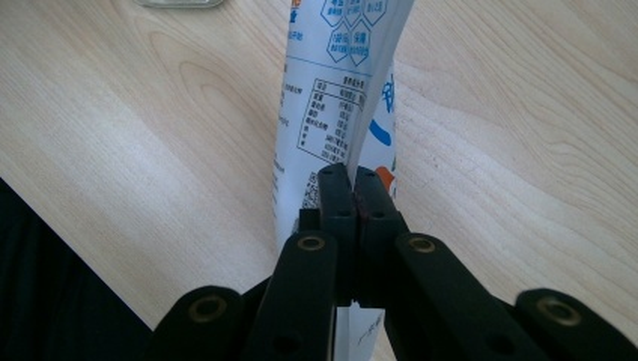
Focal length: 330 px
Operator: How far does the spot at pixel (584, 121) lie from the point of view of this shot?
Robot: Looks like 23.2 cm.
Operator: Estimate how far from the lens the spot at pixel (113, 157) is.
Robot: Looks like 21.8 cm.
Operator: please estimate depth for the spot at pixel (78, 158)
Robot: Close to 21.7 cm.
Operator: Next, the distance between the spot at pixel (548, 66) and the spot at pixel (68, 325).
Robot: 42.0 cm or so.
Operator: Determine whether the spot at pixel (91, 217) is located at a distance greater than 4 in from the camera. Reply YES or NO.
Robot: YES.
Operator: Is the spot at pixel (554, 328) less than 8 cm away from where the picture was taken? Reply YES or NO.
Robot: YES.
